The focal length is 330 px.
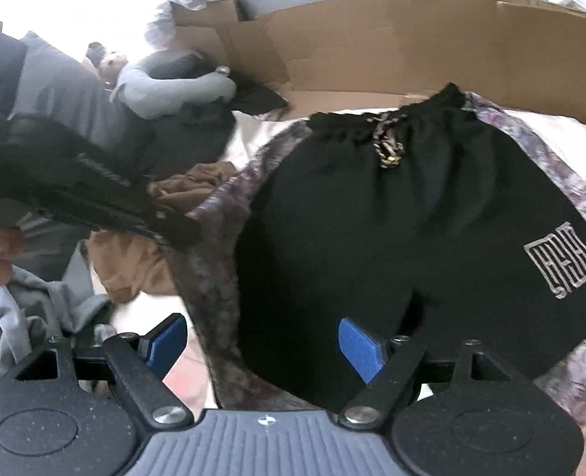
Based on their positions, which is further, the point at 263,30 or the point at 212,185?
the point at 263,30

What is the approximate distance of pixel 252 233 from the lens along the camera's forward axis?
497 mm

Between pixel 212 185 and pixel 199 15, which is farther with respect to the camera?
pixel 199 15

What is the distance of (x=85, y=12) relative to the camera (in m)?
0.597

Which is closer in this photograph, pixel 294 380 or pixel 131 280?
pixel 294 380

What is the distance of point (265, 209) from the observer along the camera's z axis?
0.518 metres

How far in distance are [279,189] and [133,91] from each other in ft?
1.375

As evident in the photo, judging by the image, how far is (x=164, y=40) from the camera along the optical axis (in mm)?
724

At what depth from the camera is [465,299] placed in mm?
323

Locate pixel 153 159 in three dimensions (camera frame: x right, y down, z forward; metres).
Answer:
(-0.297, -0.171, 0.649)

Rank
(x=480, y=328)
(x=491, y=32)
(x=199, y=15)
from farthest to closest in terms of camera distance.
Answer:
(x=199, y=15)
(x=491, y=32)
(x=480, y=328)

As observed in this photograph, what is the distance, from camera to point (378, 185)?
1.492 ft

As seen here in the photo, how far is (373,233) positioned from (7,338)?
524 millimetres

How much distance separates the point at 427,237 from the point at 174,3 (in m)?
0.768

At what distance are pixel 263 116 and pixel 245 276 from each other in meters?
0.409

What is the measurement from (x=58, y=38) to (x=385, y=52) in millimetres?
789

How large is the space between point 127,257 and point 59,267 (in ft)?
0.749

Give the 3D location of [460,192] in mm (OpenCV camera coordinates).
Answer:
(225, -60, 400)

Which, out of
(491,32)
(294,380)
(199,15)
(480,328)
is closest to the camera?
(480,328)

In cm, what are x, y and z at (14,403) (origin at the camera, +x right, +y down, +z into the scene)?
(-5.9, 3.6, 4.4)

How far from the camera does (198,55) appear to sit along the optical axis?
77.1cm

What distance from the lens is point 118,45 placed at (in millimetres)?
694

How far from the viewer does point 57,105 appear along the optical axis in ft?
1.820
